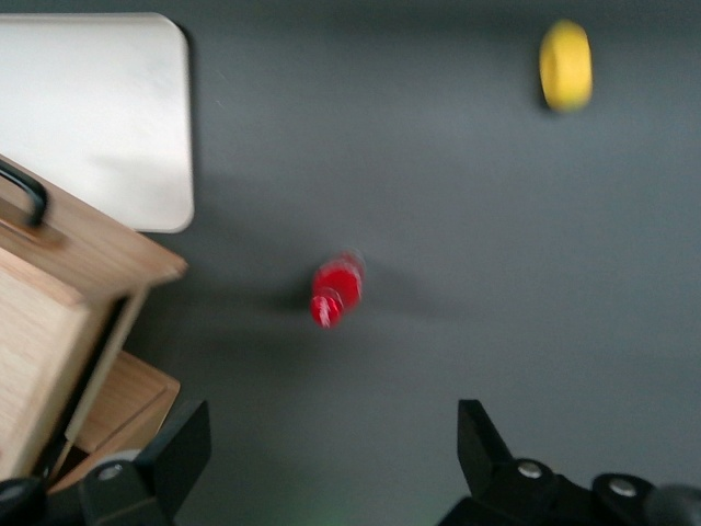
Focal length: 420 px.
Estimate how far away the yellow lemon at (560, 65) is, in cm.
43.6
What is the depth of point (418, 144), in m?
0.53
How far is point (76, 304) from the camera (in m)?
0.28
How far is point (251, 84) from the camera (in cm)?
53.3
